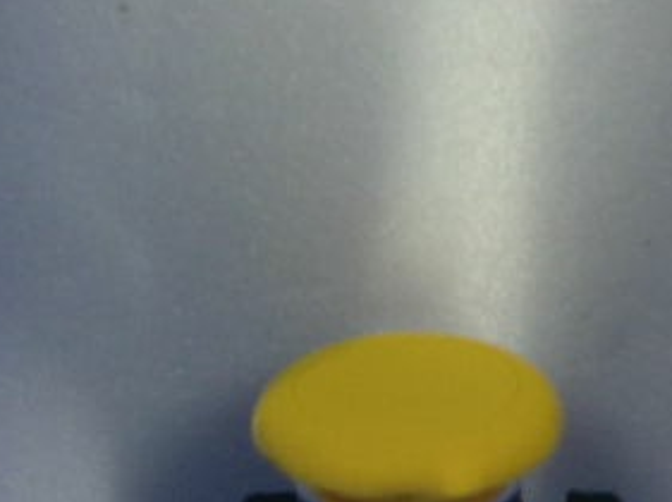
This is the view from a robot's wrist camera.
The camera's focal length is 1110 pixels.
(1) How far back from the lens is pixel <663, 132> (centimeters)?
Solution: roughly 15.5 cm
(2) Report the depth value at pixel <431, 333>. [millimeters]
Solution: roughly 167 mm
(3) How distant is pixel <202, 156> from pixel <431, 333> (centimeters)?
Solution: roughly 4.3 cm
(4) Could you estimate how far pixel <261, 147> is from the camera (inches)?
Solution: roughly 6.2 in
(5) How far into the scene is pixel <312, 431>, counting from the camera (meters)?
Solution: roughly 0.147 m
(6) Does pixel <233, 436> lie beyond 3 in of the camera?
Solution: yes
